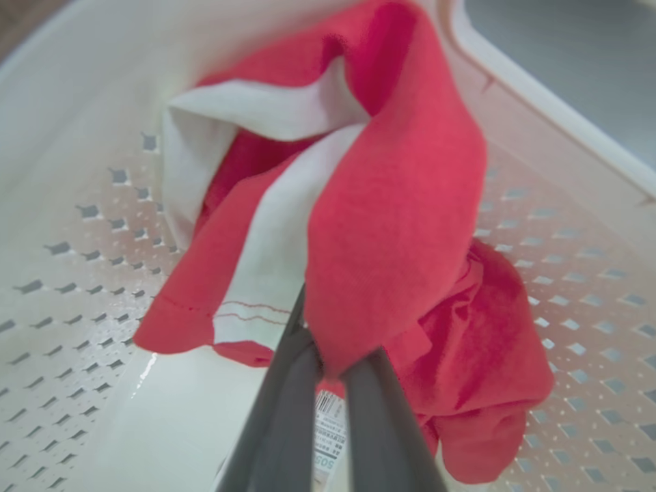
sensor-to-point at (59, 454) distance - 6.4 inches
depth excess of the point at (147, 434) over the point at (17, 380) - 2.9 inches
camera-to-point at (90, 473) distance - 7.0 inches
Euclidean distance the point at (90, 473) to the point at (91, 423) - 1.1 inches
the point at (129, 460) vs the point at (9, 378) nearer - The point at (9, 378)
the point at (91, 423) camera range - 6.9 inches
